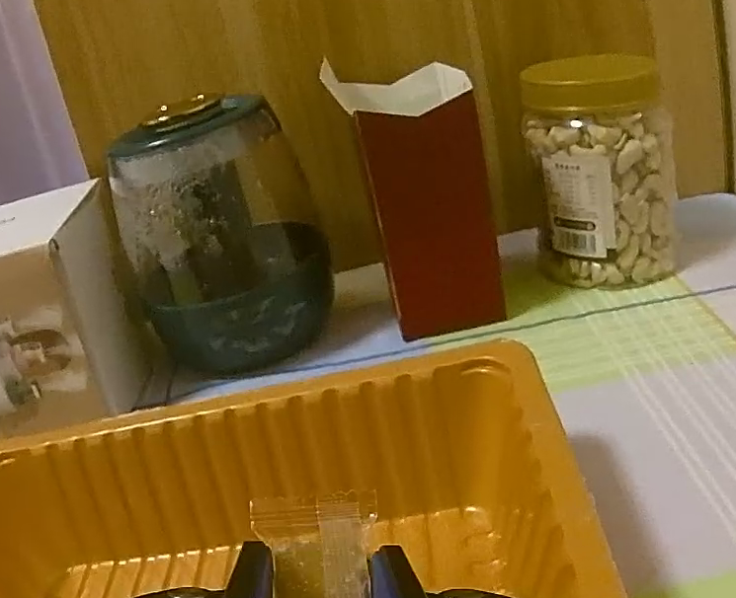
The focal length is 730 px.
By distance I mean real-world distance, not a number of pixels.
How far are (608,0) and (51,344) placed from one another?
18.04 inches

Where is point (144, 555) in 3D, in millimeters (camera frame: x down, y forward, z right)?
(121, 327, -106)

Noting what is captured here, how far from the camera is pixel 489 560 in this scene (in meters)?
0.28

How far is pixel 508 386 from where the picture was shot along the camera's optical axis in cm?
28.5

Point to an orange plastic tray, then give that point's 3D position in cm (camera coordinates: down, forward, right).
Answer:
(225, 405), at (4.5, 31.3, -6.1)

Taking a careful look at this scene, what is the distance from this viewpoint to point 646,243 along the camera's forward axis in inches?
17.90

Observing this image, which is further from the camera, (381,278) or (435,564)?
(381,278)

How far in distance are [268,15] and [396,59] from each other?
0.318 ft

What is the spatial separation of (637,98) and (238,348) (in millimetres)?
291

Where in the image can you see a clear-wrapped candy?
(319, 553)

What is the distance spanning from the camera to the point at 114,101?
0.51 metres

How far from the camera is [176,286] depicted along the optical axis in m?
0.44

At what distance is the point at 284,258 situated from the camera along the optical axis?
44.9 centimetres

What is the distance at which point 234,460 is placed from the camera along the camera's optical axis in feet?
1.03

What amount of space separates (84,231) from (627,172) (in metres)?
0.34

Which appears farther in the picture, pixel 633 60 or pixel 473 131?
pixel 633 60

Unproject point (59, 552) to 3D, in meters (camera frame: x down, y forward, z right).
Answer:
(0.123, 0.326, -0.152)

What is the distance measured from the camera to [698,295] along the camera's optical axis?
43.8cm
